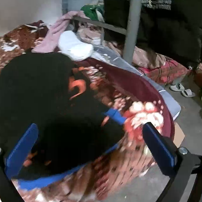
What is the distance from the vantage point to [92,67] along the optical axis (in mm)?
579

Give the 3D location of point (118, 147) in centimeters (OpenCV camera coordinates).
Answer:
(4.2, 10.8, 28.6)

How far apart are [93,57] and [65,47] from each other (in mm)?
256

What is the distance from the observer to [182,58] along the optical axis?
0.420 m

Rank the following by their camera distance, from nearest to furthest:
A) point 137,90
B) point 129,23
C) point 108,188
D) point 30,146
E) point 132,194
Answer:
1. point 30,146
2. point 108,188
3. point 137,90
4. point 129,23
5. point 132,194

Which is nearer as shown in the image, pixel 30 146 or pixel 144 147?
pixel 30 146

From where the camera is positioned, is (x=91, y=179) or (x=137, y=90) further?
(x=137, y=90)

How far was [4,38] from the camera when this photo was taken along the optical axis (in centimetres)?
81.4

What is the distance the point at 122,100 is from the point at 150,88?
0.117 m

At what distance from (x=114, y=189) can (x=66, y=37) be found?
0.947 metres

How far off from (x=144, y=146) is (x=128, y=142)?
0.048 metres

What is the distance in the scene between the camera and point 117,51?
0.713 metres

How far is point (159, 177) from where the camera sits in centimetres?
77.2

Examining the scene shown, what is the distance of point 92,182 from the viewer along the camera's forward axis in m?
0.249

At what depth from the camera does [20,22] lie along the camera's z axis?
844 mm

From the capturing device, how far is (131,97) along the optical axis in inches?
14.91

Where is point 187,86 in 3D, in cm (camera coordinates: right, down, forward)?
(142.6, -19.0, 175.3)
